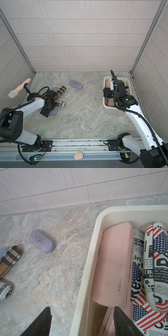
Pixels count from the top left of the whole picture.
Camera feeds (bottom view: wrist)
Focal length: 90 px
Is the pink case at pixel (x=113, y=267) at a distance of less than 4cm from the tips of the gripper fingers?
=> no
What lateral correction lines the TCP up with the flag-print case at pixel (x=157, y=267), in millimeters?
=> 125mm to the right
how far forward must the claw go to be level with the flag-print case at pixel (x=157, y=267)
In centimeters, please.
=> 7.0cm
